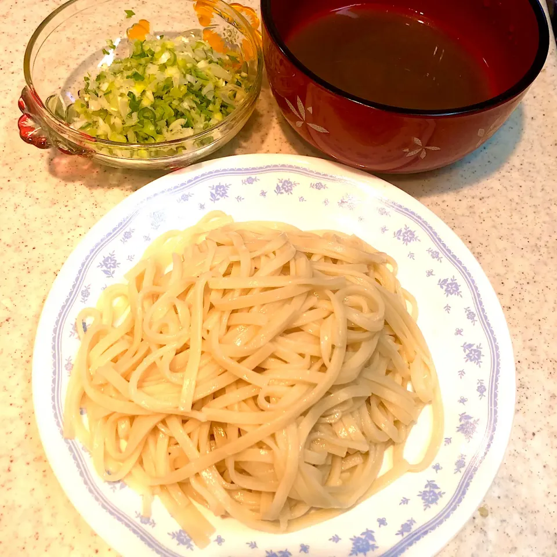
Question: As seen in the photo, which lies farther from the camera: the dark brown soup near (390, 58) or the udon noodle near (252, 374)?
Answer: The dark brown soup is the more distant one.

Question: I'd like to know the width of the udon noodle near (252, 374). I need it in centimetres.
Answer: Looks like 16.1 cm.

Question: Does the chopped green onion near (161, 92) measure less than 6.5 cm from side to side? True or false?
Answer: False

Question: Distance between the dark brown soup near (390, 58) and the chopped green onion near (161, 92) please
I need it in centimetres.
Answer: Somewhere around 12.1 cm.

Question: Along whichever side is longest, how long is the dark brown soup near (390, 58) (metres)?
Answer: I'd put the dark brown soup near (390, 58) at 0.107 m.

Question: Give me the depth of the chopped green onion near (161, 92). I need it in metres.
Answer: 0.366 m.

